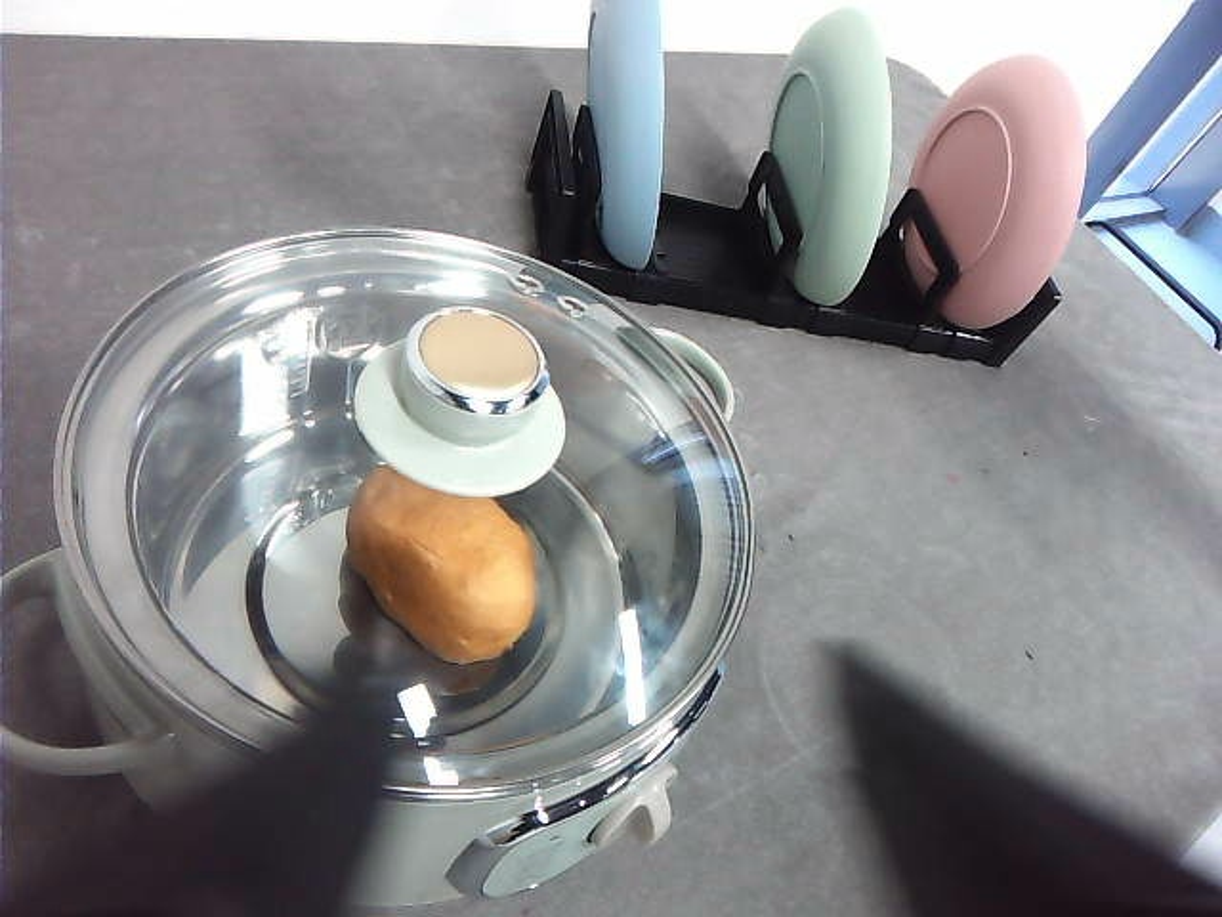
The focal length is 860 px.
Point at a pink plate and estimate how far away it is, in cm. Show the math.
Pixel: (999, 170)
Edges: (976, 74), (1032, 296)
Size in pixels = √((1032 - 976)² + (296 - 74)²) = 229 px
Real size ≈ 16.9 cm
Depth = focal length · real size / size in pixels = 860 · 16.9 / 229 = 63.5 cm
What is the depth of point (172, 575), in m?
0.322
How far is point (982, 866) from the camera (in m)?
0.076
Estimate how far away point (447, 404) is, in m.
0.266
